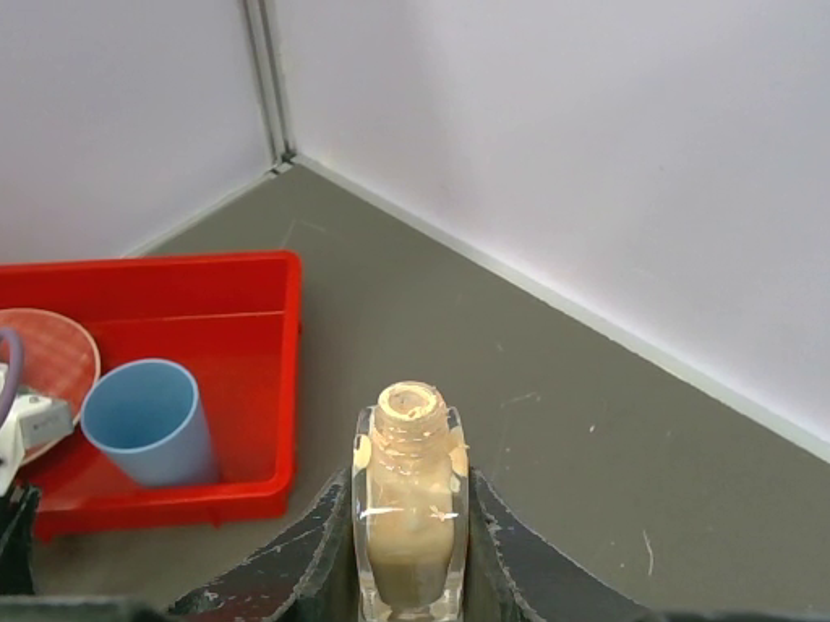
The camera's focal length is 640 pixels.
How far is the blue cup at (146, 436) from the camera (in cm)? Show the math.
Actual size ~ 10.0 cm
Edges: (130, 364), (157, 486)
Apparent size = sqrt((157 - 130)**2 + (486 - 364)**2) = 125 px
Distance = focal length * actual size / apparent size = 640 * 10.0 / 125 = 51.2 cm
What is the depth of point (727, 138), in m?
0.54
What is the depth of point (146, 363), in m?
0.51
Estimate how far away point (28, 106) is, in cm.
67.0
